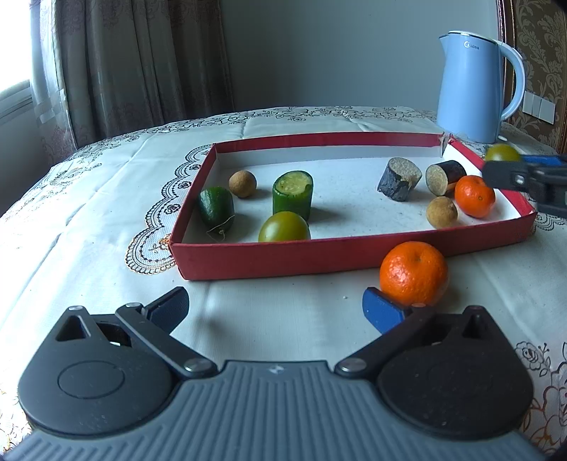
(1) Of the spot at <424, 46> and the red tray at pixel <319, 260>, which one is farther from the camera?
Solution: the spot at <424, 46>
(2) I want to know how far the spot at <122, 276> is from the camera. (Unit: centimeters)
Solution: ~18.3 centimeters
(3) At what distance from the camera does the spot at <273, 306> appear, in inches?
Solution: ~6.2 inches
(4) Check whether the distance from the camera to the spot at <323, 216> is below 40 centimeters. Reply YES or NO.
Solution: YES
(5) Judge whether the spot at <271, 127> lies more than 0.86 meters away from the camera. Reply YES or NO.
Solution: NO
